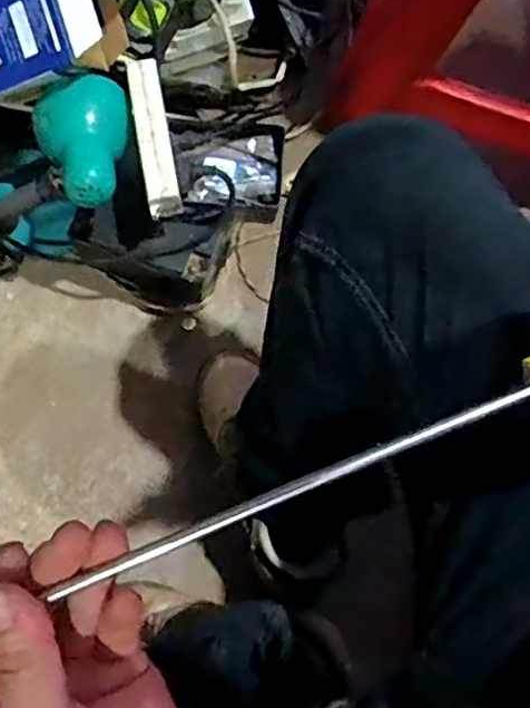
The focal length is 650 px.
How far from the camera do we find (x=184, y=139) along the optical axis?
645 millimetres

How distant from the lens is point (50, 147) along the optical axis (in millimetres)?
609

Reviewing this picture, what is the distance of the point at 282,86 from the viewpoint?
81.1 centimetres

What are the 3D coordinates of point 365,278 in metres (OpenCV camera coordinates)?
(0.057, -0.048, 0.407)

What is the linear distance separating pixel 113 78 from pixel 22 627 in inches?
21.45

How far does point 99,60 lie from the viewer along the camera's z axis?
0.61m

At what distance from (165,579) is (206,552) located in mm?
53

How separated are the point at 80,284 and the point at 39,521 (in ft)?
0.92

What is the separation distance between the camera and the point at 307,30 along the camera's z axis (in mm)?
775

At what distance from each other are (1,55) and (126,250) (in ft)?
0.74

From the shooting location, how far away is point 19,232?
0.75 meters

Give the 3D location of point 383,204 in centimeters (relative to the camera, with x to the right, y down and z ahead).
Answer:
(6.5, -8.9, 39.0)

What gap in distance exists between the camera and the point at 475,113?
704 millimetres

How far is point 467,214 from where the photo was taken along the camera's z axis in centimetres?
39.1

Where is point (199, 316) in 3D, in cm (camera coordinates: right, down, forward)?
(-8.5, -4.9, 78.5)

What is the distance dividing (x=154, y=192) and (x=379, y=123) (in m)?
0.27

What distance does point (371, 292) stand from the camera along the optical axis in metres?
0.41

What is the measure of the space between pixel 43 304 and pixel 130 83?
29.8 centimetres
